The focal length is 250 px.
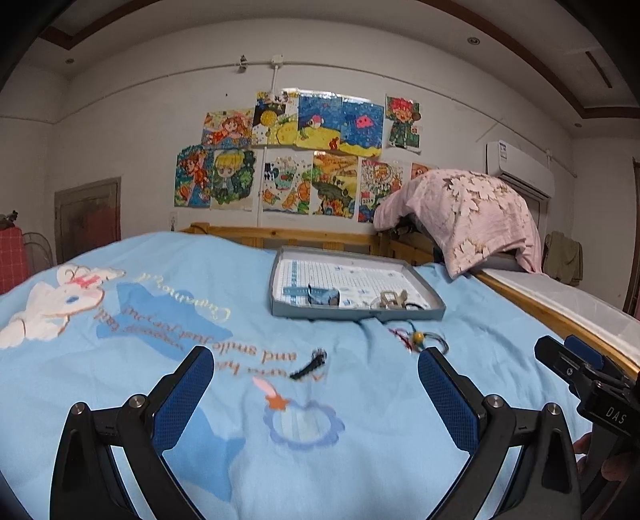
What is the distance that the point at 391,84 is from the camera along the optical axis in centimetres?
112.2

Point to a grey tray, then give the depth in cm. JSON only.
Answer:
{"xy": [356, 310], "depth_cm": 42.3}

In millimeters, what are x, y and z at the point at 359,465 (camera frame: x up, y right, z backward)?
(-145, 34, -149)

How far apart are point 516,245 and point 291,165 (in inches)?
45.13

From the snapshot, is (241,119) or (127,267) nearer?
(127,267)

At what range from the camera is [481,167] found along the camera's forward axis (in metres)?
1.307

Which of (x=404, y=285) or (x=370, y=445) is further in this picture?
(x=404, y=285)

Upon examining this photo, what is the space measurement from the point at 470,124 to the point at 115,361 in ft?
6.580

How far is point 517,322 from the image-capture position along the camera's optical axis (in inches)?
13.69

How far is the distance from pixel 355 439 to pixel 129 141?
6.135 ft

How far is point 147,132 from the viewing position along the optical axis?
3.561 feet

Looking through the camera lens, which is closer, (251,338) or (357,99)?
(251,338)

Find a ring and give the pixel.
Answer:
(308, 365)

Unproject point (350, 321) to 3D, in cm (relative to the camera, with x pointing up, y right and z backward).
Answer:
(-7.5, 6.0, -43.1)

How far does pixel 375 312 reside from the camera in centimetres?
42.7

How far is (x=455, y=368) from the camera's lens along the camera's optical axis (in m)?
0.289

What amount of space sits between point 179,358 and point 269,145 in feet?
4.186

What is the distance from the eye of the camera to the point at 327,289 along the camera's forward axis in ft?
1.554

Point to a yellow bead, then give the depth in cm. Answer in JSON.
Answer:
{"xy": [418, 337], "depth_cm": 35.8}

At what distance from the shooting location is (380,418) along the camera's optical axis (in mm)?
204
